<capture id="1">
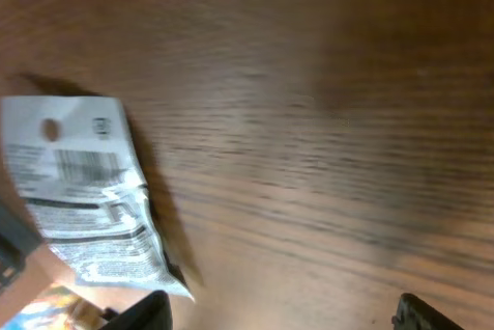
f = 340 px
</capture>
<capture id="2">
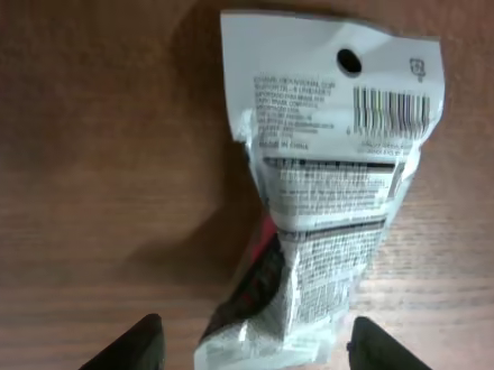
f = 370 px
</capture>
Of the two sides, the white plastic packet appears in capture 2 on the right.
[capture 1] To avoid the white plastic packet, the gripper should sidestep right.
